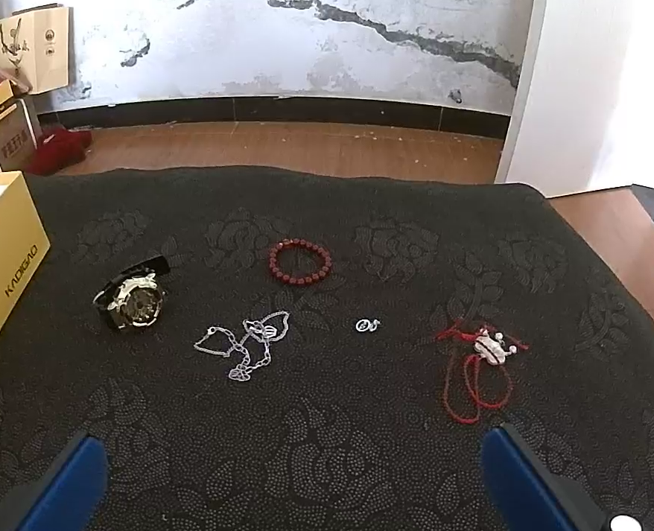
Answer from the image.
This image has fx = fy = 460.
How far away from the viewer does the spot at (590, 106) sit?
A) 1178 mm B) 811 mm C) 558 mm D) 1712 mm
A
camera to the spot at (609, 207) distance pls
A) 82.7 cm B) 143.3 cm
B
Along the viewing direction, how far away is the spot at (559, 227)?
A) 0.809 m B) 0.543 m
B
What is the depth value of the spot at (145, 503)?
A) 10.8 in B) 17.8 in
A
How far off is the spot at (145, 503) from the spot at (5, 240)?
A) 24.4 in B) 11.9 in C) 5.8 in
B
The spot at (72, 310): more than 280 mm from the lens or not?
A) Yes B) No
A
